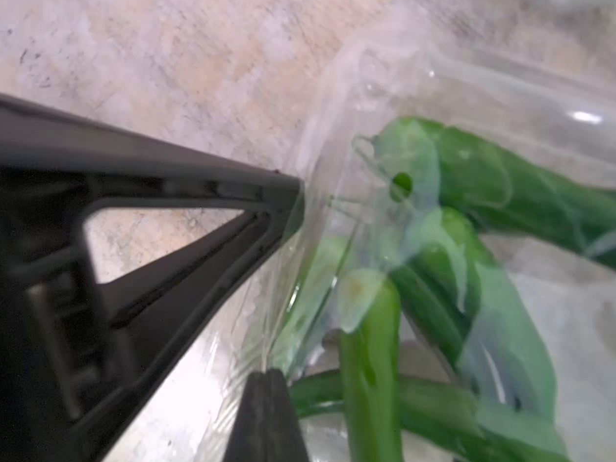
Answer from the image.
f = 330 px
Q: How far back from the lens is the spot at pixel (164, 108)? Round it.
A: 15cm
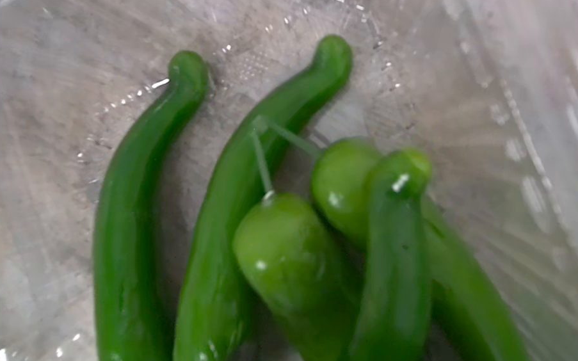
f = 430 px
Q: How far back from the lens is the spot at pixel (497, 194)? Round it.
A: 11cm
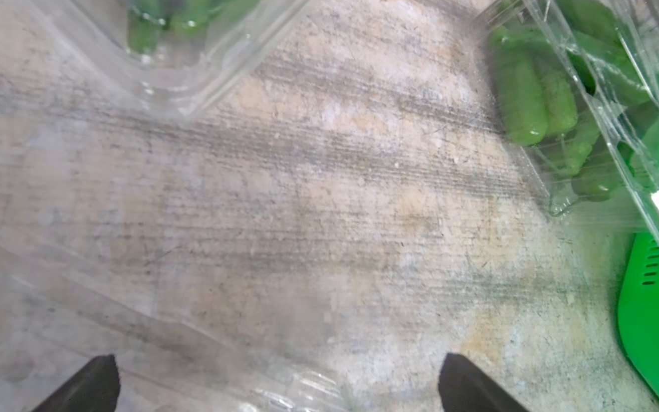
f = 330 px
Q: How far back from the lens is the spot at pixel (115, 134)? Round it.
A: 11cm
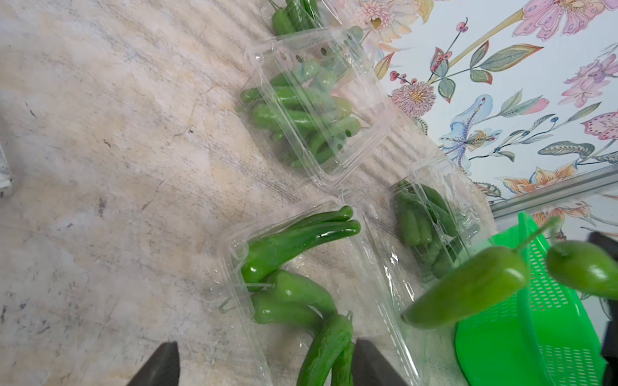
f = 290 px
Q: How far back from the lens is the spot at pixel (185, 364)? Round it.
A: 17cm
